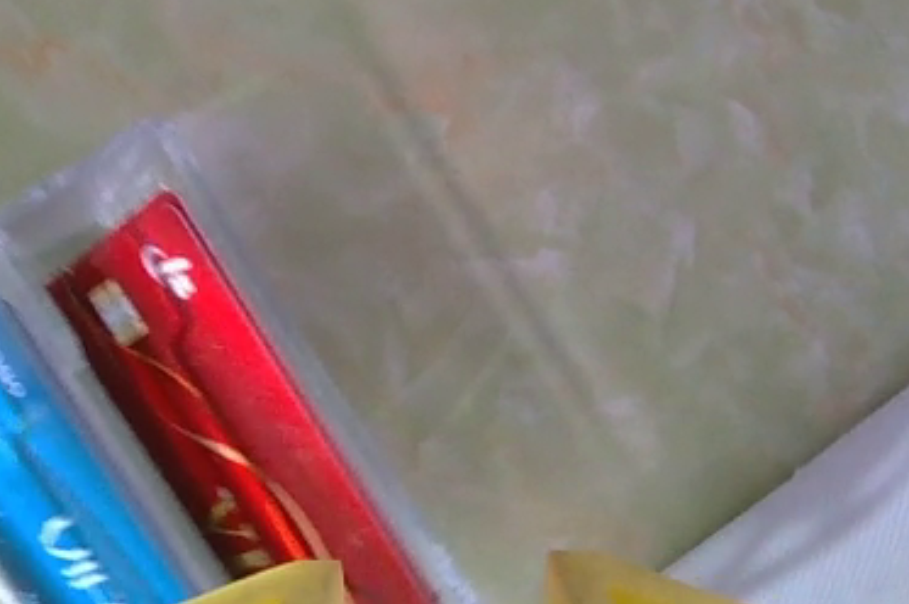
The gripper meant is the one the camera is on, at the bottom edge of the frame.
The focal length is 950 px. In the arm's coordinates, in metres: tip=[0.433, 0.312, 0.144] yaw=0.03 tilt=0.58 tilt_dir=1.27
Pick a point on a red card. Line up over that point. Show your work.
Red card: at (227, 437)
Spot straight below the gripper: (362, 496)
Error right in the image ≈ -0.022 m
Error up in the image ≈ 0.010 m
Image right, in the arm's axes = (cos(yaw), sin(yaw)) = (cos(0.03), sin(0.03)) = (1.000, 0.030)
Image up, in the arm's axes = (-sin(yaw), cos(yaw)) = (-0.030, 1.000)
Move = error right × image right + error up × image up = -0.022 × (1.000, 0.030) + 0.010 × (-0.030, 1.000) = (-0.022, 0.009) m
Target = tip + move = (0.433, 0.312) + (-0.022, 0.009) = (0.411, 0.321) m
Distance to move = √((-0.022)² + 0.009²) = 0.024 m
Lined up already (within 0.02 m)? 0.024 ≥ 0.02, so no
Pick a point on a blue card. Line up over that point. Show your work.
Blue card: at (45, 485)
Spot straight below the gripper: (362, 496)
Error right in the image ≈ -0.055 m
Error up in the image ≈ 0.001 m
Image right, in the arm's axes = (cos(yaw), sin(yaw)) = (cos(0.03), sin(0.03)) = (1.000, 0.030)
Image up, in the arm's axes = (-sin(yaw), cos(yaw)) = (-0.030, 1.000)
Move = error right × image right + error up × image up = -0.055 × (1.000, 0.030) + 0.001 × (-0.030, 1.000) = (-0.055, -0.001) m
Target = tip + move = (0.433, 0.312) + (-0.055, -0.001) = (0.378, 0.311) m
Distance to move = √((-0.055)² + (-0.001)²) = 0.055 m
Lined up already (within 0.02 m)? 0.055 ≥ 0.02, so no
